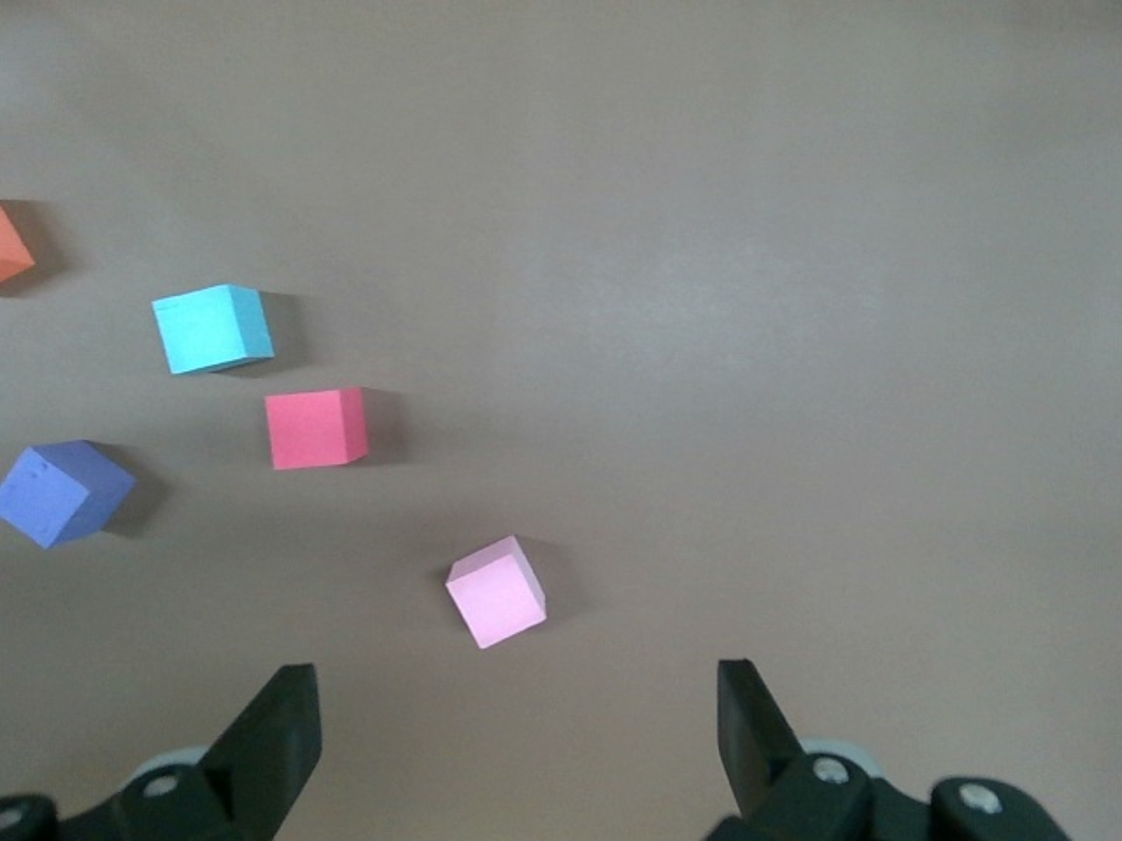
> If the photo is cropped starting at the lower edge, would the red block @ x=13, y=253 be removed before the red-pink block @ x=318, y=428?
No
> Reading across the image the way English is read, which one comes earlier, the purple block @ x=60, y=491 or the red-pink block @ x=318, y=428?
The purple block
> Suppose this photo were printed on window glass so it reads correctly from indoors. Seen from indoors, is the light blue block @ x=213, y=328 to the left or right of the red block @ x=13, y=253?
Right
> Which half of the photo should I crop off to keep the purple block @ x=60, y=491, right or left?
Right
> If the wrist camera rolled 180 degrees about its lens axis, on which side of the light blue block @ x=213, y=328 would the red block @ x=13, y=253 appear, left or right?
Right
